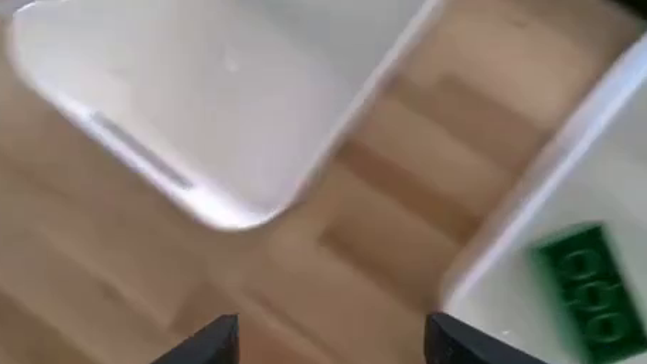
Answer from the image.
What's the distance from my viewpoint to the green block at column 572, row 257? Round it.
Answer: Roughly 22 cm
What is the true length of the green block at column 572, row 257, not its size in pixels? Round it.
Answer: Roughly 7 cm
